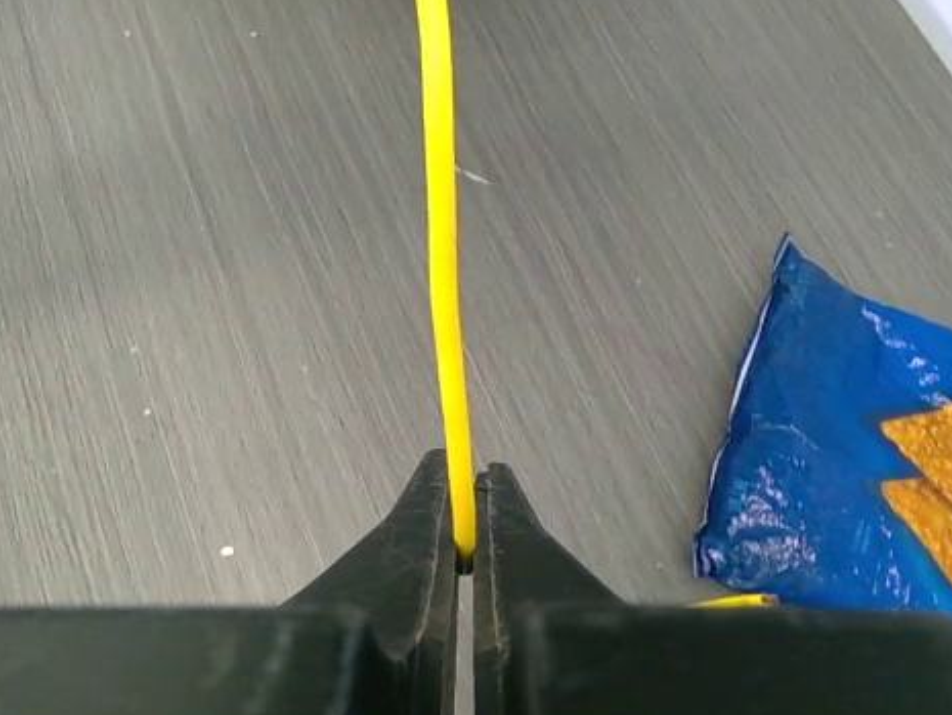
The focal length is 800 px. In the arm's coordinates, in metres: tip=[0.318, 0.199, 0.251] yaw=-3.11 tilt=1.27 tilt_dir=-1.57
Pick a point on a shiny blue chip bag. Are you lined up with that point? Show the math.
Shiny blue chip bag: at (910, 464)
Where the gripper would land, going straight down: (417, 614)
Offset right in the image: about 0.233 m
Offset up in the image: about 0.070 m
Image right, in the arm's axes = (cos(yaw), sin(yaw)) = (cos(-3.11), sin(-3.11)) = (-1.000, -0.032)
Image up, in the arm's axes = (-sin(yaw), cos(yaw)) = (0.032, -1.000)
Move = offset right * image right + offset up * image up = 0.233 * (-1.000, -0.032) + 0.070 * (0.032, -1.000) = (-0.231, -0.077) m
Goal = tip + move = (0.318, 0.199) + (-0.231, -0.077) = (0.087, 0.122) m
Distance to move = sqrt((-0.231)^2 + (-0.077)^2) = 0.243 m
Lined up (within 0.02 m)? 0.243 >= 0.02, so no
